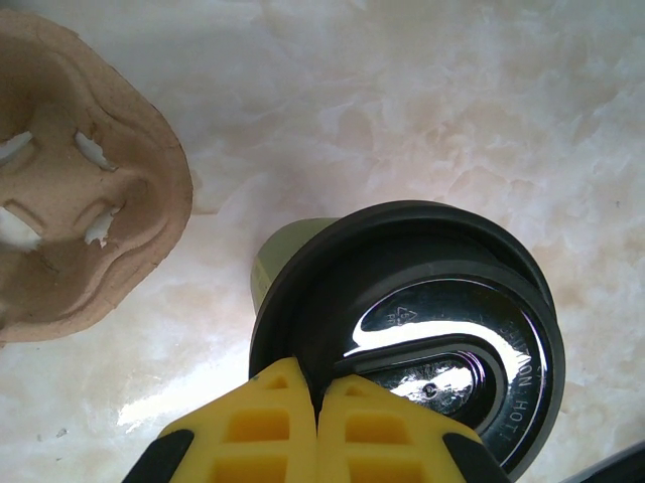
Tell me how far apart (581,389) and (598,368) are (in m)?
0.022

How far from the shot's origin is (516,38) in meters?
0.243

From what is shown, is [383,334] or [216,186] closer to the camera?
[383,334]

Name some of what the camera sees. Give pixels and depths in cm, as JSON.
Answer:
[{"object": "lid", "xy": [434, 323], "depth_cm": 9.4}]

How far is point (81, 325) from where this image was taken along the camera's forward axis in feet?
0.495

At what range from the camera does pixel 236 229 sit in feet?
0.685

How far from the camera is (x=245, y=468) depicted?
60mm

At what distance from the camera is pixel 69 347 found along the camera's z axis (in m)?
0.192

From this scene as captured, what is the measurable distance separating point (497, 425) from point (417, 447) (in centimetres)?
5.6

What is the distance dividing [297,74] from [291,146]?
0.121 feet

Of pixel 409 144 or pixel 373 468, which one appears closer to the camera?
pixel 373 468

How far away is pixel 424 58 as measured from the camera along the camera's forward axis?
0.744ft

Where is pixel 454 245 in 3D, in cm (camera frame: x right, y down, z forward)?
(3.4, 0.0, 9.7)

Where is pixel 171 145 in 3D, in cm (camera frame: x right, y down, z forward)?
(-5.6, -3.9, 15.3)

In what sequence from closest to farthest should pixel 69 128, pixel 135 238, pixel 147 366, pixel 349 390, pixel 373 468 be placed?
pixel 373 468 < pixel 349 390 < pixel 135 238 < pixel 69 128 < pixel 147 366

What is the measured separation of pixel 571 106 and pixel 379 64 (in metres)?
0.143

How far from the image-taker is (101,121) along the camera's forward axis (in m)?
0.150

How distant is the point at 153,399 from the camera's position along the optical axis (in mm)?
208
